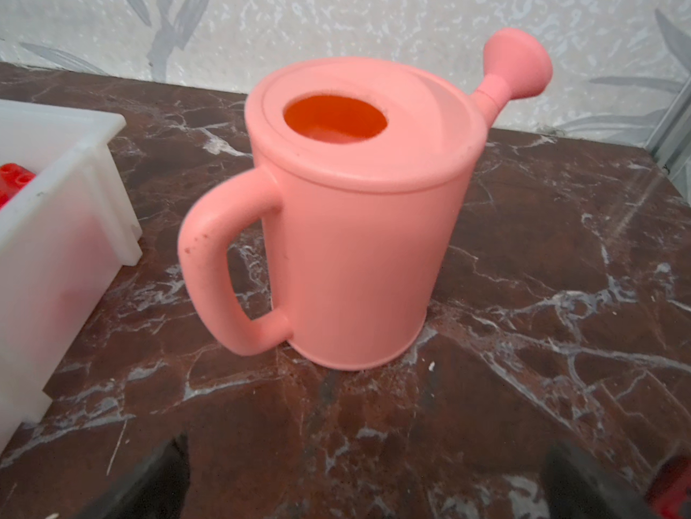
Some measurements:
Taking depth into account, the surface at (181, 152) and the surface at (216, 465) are 24.7 centimeters apart.
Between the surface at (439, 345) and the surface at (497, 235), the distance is 11.0 centimeters.
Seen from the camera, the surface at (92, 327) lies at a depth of 20.7 centimeters.
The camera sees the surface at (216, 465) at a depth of 16.7 centimeters.
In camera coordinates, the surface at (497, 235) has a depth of 27.6 centimeters.
